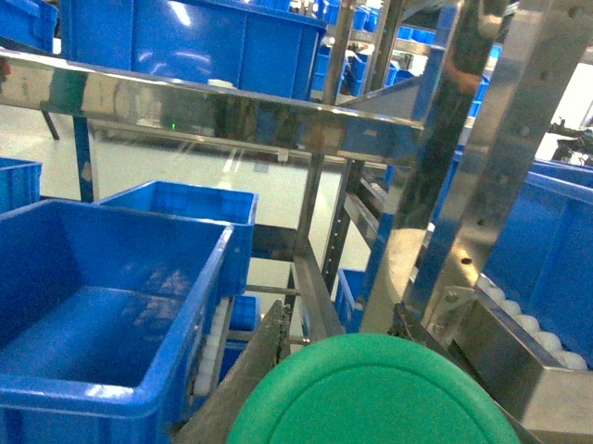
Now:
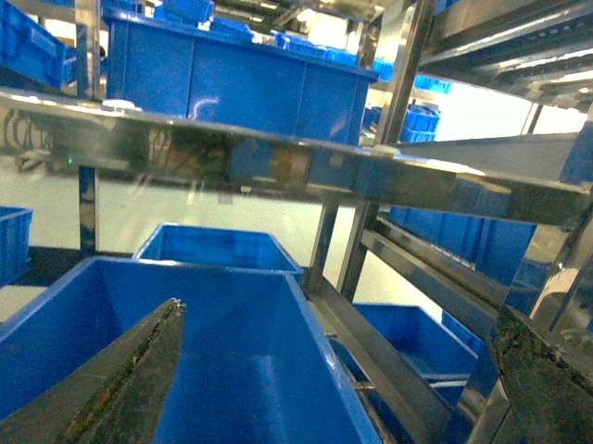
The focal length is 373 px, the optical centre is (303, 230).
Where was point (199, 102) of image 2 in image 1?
[143, 55]
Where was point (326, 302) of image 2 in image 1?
[307, 264]
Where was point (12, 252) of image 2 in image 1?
[20, 200]
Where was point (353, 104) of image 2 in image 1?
[298, 54]
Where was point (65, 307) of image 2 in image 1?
[6, 237]
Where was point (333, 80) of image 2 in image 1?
[275, 30]
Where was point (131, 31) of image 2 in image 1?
out of view
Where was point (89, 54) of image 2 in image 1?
hidden
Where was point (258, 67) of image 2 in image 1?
[198, 19]
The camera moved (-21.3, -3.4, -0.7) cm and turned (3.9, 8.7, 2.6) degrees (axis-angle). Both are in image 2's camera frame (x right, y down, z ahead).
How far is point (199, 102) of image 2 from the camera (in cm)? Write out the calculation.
In image 1: (143, 55)
Lens distortion: small
Without the rotation = (143, 55) rotated by (-3.9, -8.7, -2.6) degrees = (69, 81)
Shift in x = 69 - 199 = -130 px
Pixels from centre = 69 - 303 = -234 px
Depth = (focal length * move right - pixels from centre * move ahead) / shift = (373 * (-21.3) - (-234) * (-0.7)) / (-130) = (-7944.9 - 163.8) / (-130) = -8108.7 / (-130) = 62.4 cm
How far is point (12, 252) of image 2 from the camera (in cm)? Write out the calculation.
In image 1: (20, 200)
Lens distortion: small
Without the rotation = (20, 200) rotated by (-3.9, -8.7, -2.6) degrees = (-82, 239)
Shift in x = -82 - 12 = -94 px
Pixels from centre = -82 - 303 = -385 px
Depth = (focal length * move right - pixels from centre * move ahead) / shift = (373 * (-21.3) - (-385) * (-0.7)) / (-94) = (-7944.9 - 269.5) / (-94) = -8214.4 / (-94) = 87.4 cm
